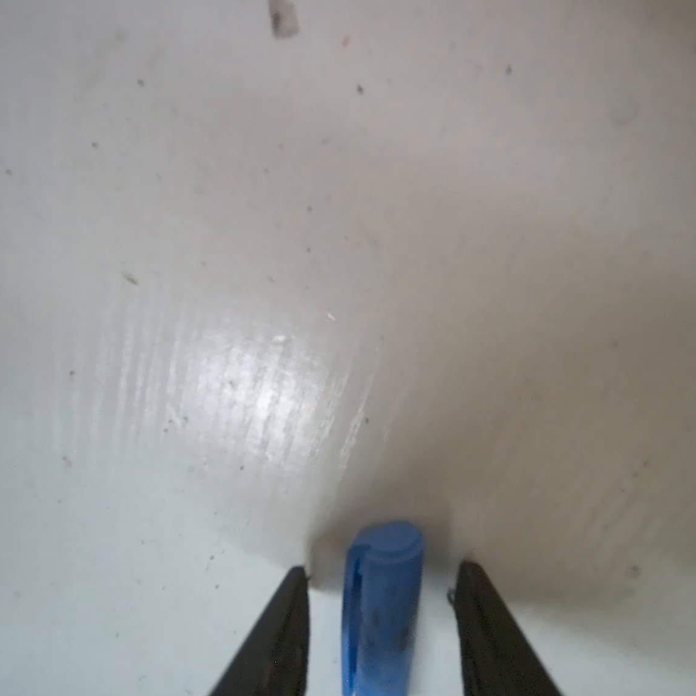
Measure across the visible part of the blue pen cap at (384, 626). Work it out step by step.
Actual span ≈ 1.7 cm
Edges: (342, 622), (414, 630)
Span in pixels = √((414 − 342)² + (630 − 622)²) = 72 px
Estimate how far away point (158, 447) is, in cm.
9.1
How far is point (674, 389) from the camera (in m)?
0.08
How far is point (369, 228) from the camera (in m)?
0.07
